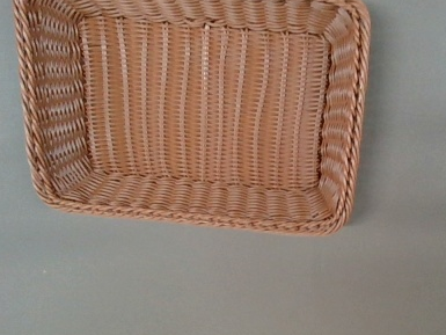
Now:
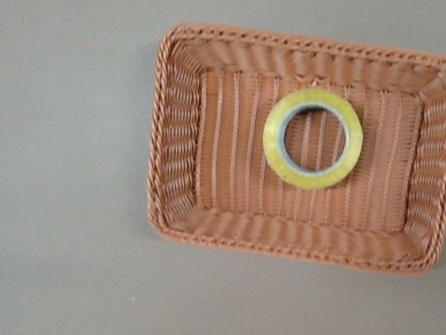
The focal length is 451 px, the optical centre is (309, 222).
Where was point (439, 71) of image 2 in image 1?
[338, 7]
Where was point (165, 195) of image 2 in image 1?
[51, 163]
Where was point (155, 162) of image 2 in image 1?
[32, 128]
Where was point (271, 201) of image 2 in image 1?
[174, 161]
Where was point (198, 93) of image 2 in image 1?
[78, 44]
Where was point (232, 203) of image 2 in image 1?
[132, 166]
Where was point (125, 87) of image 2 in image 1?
out of view
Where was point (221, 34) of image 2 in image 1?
out of view
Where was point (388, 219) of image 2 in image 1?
[301, 175]
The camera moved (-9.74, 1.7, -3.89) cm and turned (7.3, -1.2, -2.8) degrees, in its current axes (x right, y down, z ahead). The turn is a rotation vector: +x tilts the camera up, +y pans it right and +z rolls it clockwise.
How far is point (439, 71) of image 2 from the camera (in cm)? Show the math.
Match in image 1: (338, 7)
Lens distortion: small
Corrected for the turn = (338, 7) rotated by (-7.3, 1.2, 2.8) degrees = (354, 75)
Parallax in x = 354 − 439 = -85 px
Pixels from centre = 354 − 309 = 45 px
Depth = (focal length × move right − pixels from centre × move ahead) ÷ parallax = (451 × (-9.74) − 45 × (-3.89)) ÷ (-85) = (-4392.74 − (-175.05)) ÷ (-85) = -4217.69 ÷ (-85) = 49.6 cm
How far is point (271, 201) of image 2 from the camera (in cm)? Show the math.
Match in image 1: (174, 161)
Lens distortion: small
Corrected for the turn = (174, 161) rotated by (-7.3, 1.2, 2.8) degrees = (187, 213)
Parallax in x = 187 − 271 = -84 px
Pixels from centre = 187 − 309 = -122 px
Depth = (focal length × move right − pixels from centre × move ahead) ÷ parallax = (451 × (-9.74) − (-122) × (-3.89)) ÷ (-84) = (-4392.74 − 474.58) ÷ (-84) = -4867.32 ÷ (-84) = 57.9 cm
